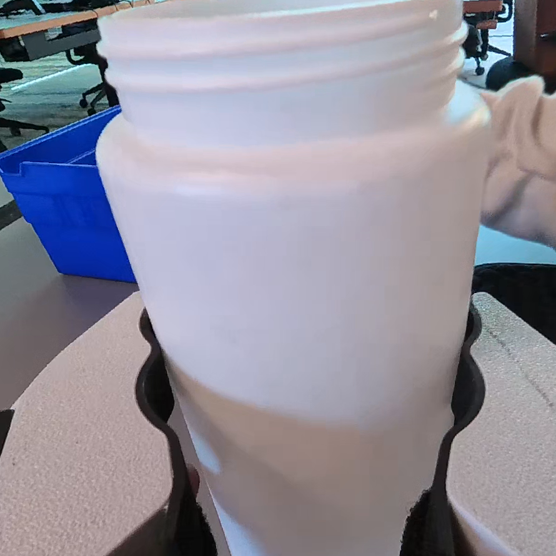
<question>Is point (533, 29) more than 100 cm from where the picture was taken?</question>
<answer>Yes</answer>
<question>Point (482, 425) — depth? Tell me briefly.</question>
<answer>Somewhere near 7.9 cm.</answer>
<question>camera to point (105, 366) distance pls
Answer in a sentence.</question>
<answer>Its depth is about 9.9 cm.</answer>
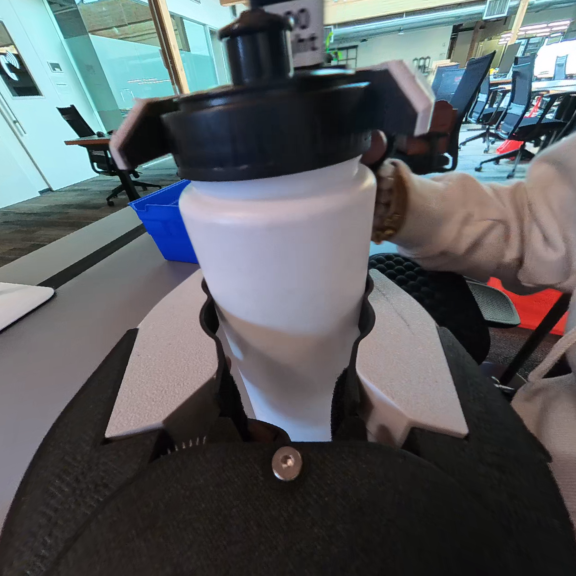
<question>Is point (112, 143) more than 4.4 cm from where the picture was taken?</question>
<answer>Yes</answer>
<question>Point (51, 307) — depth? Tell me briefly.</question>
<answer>Somewhere near 35.8 cm.</answer>
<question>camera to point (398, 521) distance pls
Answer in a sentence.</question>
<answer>Its depth is about 4.2 cm.</answer>
